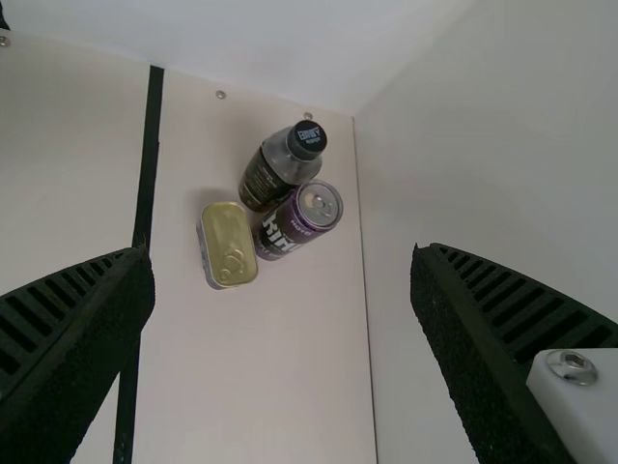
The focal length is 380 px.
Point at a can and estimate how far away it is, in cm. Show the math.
Pixel: (310, 213)
Endpoints: (284, 201), (308, 242)
Size in pixels = √((308 - 284)² + (242 - 201)²) = 48 px
Actual size ≈ 5.1 cm
Depth = focal length × actual size / size in pixels = 380 × 5.1 / 48 = 40.4 cm
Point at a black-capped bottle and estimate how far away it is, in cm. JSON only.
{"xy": [286, 161], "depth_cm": 41.1}
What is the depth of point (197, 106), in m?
0.529
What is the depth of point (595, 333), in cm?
7.1
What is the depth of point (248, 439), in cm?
43.7
